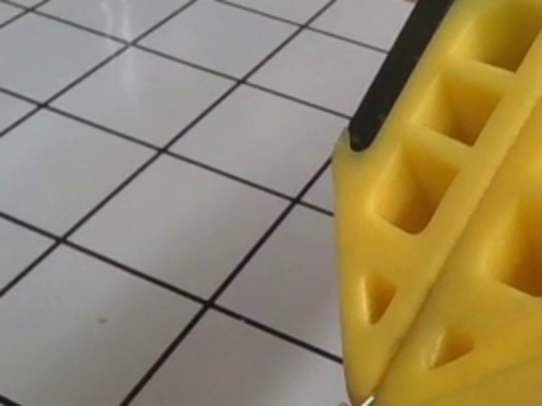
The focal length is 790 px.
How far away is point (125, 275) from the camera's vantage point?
45.0 cm

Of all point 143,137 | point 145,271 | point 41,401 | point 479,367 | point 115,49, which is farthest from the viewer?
point 115,49

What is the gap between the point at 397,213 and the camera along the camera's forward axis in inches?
4.18

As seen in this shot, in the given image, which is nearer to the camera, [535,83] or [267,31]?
[535,83]

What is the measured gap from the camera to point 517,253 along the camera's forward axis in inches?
3.68

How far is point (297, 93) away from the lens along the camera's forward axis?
0.592 m

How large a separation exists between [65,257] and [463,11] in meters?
0.386

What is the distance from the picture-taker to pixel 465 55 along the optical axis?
106mm

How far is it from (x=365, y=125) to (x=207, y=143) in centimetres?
43.9

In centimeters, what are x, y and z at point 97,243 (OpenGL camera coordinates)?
(-9.9, -2.4, -47.0)

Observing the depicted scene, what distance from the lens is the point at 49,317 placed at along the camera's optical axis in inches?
16.80

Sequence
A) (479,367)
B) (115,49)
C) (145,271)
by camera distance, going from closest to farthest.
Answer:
(479,367) → (145,271) → (115,49)

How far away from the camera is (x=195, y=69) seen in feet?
2.019

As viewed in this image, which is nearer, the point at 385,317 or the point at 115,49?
the point at 385,317

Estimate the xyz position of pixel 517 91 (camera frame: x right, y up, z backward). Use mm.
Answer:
(30, 14, -96)

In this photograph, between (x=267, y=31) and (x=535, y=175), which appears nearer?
(x=535, y=175)

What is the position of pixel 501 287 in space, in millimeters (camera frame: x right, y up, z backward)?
(26, -10, -88)

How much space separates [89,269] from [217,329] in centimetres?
8.5

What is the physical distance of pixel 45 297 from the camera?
17.24 inches

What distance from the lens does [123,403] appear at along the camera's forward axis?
385 millimetres
